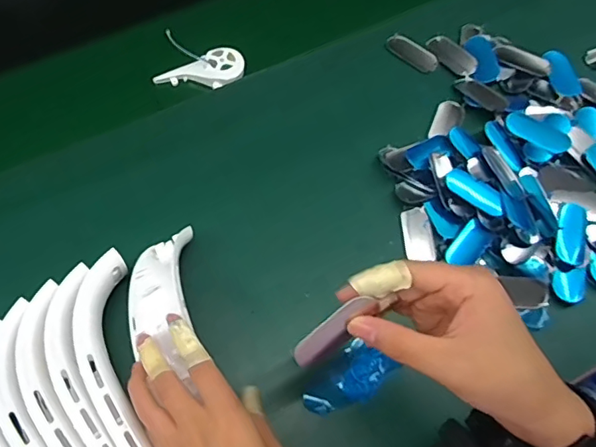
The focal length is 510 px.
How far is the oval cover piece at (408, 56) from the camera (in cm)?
54.9
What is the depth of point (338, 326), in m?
0.297
